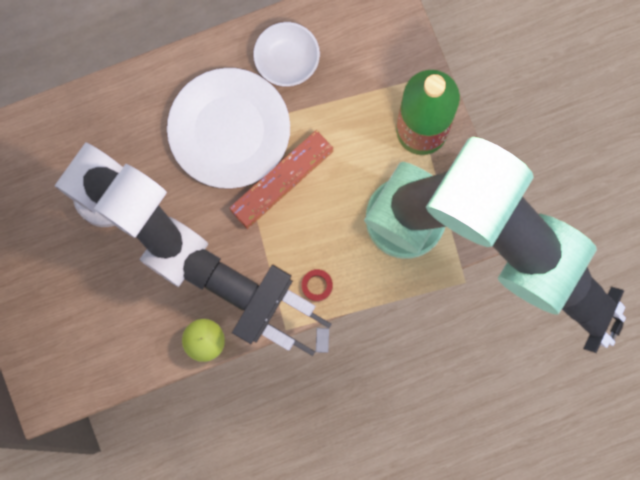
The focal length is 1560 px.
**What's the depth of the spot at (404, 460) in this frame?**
From the lens, the spot at (404, 460) is about 3.39 m away.

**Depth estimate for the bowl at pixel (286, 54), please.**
In camera coordinates, the bowl at pixel (286, 54) has a depth of 2.65 m.

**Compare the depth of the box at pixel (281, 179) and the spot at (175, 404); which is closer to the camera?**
In the depth comparison of the box at pixel (281, 179) and the spot at (175, 404), the closer one is the box at pixel (281, 179).

